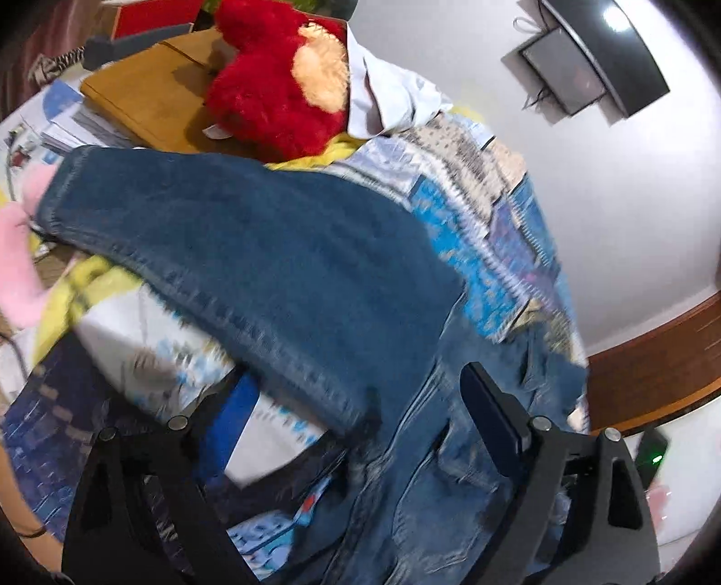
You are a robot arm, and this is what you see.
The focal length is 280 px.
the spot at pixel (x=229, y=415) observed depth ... 77mm
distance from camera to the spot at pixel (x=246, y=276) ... 123mm
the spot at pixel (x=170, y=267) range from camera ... 102mm
